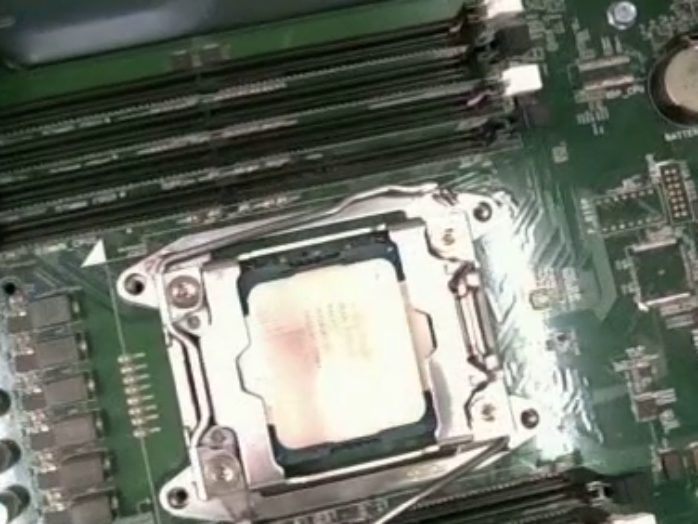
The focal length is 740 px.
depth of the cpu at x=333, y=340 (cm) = 19
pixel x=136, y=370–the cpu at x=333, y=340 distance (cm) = 5
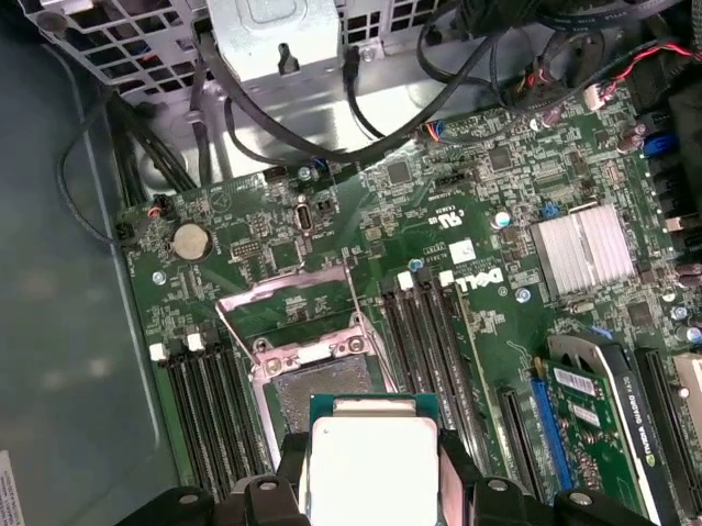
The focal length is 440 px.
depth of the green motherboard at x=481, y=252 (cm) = 25
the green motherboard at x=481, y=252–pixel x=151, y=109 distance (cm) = 22
